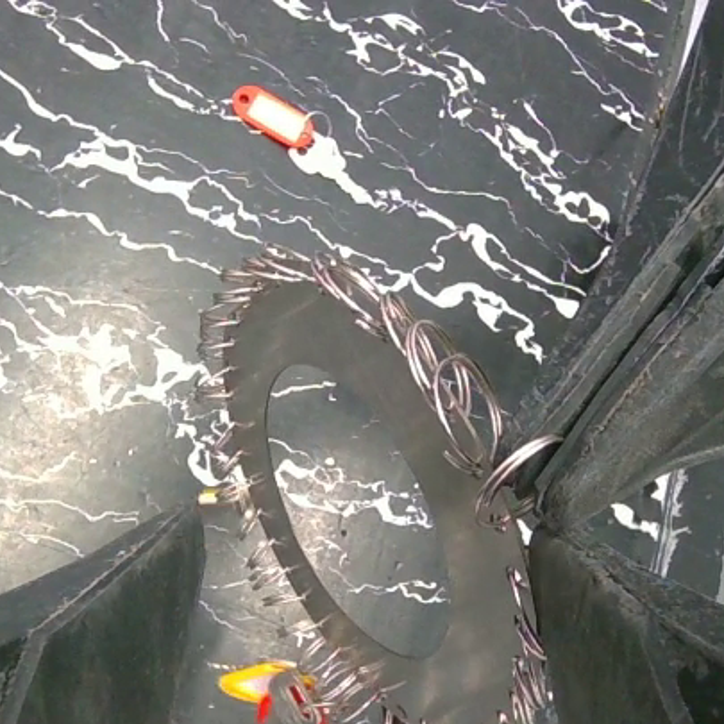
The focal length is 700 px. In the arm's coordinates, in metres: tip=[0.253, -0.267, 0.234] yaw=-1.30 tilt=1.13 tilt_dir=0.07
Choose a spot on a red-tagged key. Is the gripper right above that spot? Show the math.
Red-tagged key: pixel (276, 122)
Going straight down, the gripper lands at: (193, 558)
Gap right in the picture ~ 0.031 m
Gap up in the picture ~ 0.245 m
Picture right, in the arm's axes = (cos(yaw), sin(yaw)) = (cos(-1.30), sin(-1.30)) = (0.267, -0.964)
Picture up, in the arm's axes = (-sin(yaw), cos(yaw)) = (0.964, 0.267)
Move = gap right * picture right + gap up * picture up = 0.031 * (0.267, -0.964) + 0.245 * (0.964, 0.267) = (0.244, 0.036) m
Goal = tip + move = (0.253, -0.267) + (0.244, 0.036) = (0.497, -0.231) m
Length of the move = sqrt(0.244**2 + 0.036**2) = 0.247 m
Lined up (within 0.02 m)? 0.247 >= 0.02, so no
